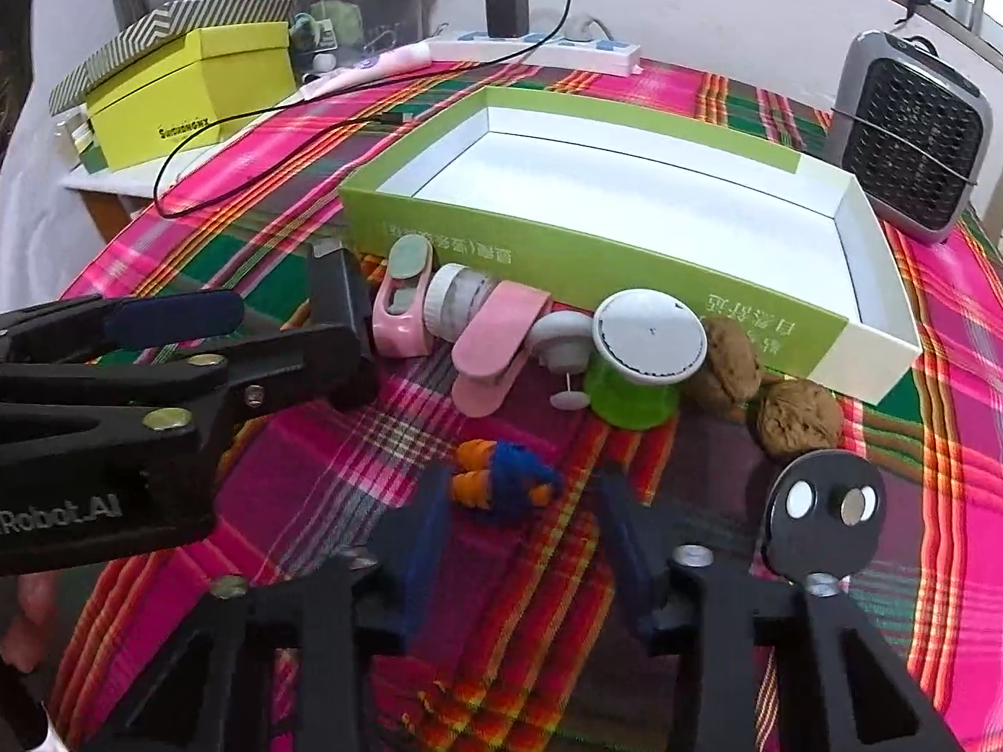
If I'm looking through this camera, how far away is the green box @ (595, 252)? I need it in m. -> 0.14 metres.
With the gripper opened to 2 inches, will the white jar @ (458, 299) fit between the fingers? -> Yes.
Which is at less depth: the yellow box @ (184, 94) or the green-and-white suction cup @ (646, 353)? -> The green-and-white suction cup.
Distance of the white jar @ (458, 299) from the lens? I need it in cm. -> 14 centimetres.
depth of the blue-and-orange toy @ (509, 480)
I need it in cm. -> 11 centimetres.
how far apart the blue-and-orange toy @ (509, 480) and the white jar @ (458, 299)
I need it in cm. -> 6 centimetres.
